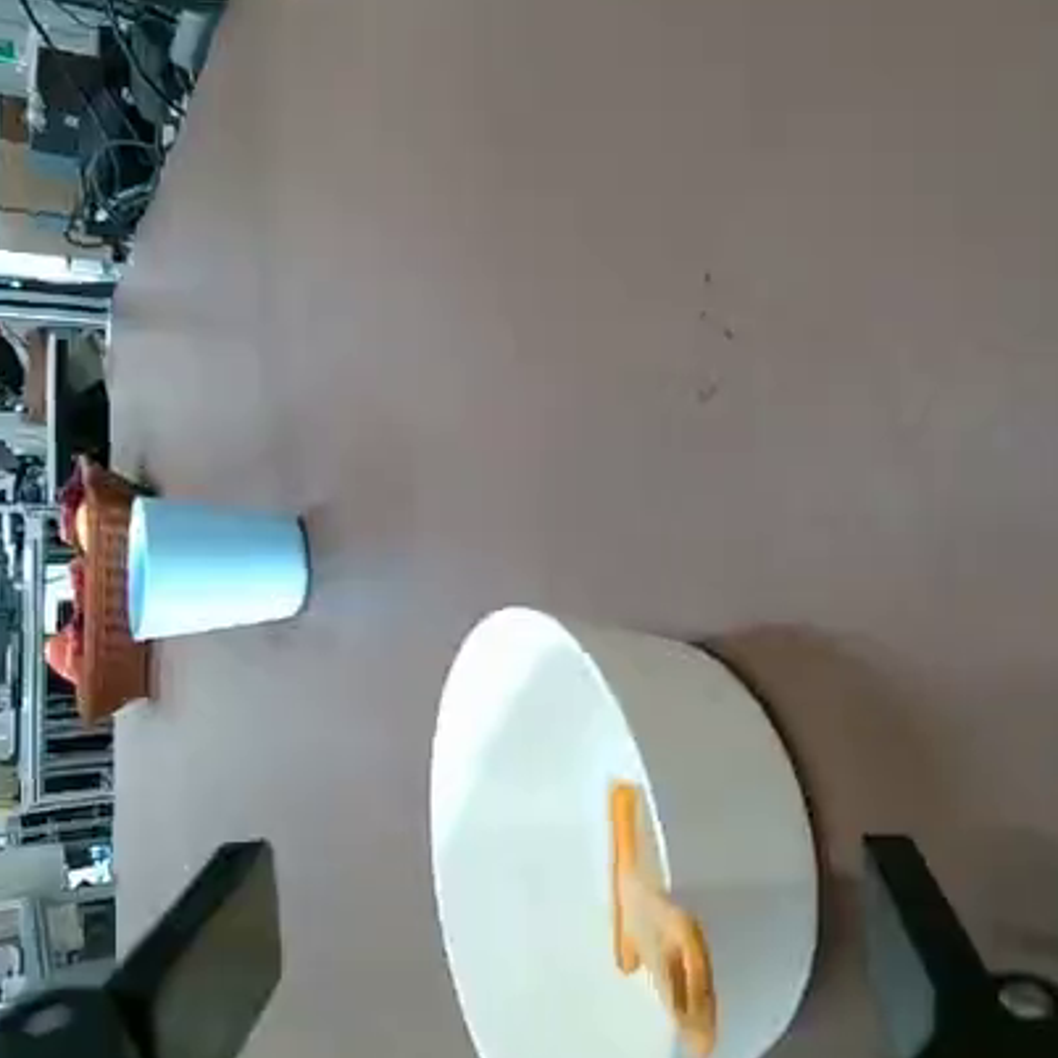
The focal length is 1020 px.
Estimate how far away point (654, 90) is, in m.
0.272
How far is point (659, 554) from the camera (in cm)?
26.8
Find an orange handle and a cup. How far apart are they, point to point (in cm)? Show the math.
Orange handle: at (656, 932), depth ≈ 19.0 cm
Cup: at (203, 564), depth ≈ 51.9 cm
Gap in the image plane ≈ 22.8 cm
Depth gap = 51.9 - 19.0 = 32.9 cm
Distance = √(gap in the image plane² + depth gap²) = √(22.8² + 32.9²) = 40.0 cm
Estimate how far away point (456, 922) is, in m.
0.257
